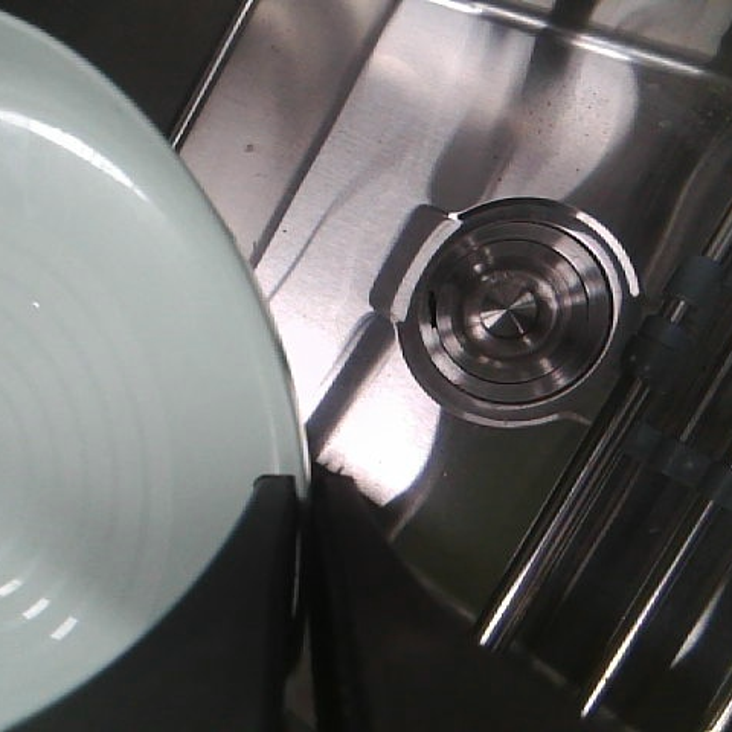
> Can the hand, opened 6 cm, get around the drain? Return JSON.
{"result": false}
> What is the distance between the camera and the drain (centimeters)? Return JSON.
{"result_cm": 44.5}
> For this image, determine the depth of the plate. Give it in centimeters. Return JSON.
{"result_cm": 15.4}
